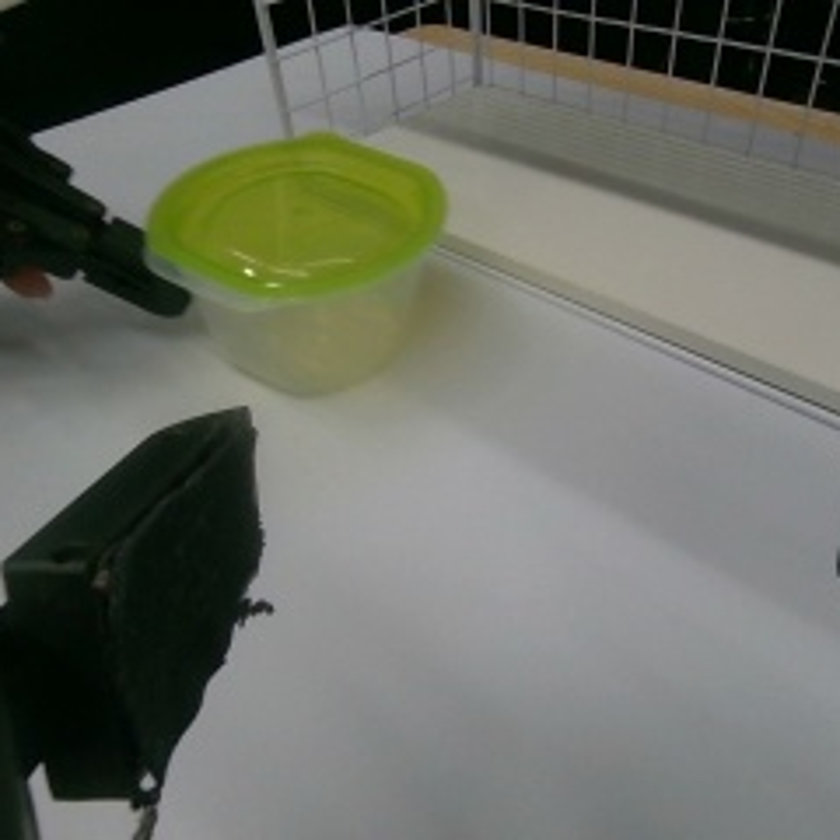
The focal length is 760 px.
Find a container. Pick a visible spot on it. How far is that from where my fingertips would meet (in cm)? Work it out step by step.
Where the fingertips would meet: pixel (534, 463), depth ≈ 11.2 cm
Container: pixel (299, 246), depth ≈ 31.3 cm
Ahead = object depth - fingertip depth = 31.3 - 11.2 = 20.1 cm
Right of the fingertips ≈ -8.1 cm
Down from the fingertips ≈ -7.7 cm
Straight-line distance = √(ahead² + right² + down²) = √(20.1² + (-8.1)² + (-7.7)²) = 23.0 cm
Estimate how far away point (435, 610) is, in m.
0.225
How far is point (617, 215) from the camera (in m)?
0.362
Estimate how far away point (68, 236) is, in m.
0.281
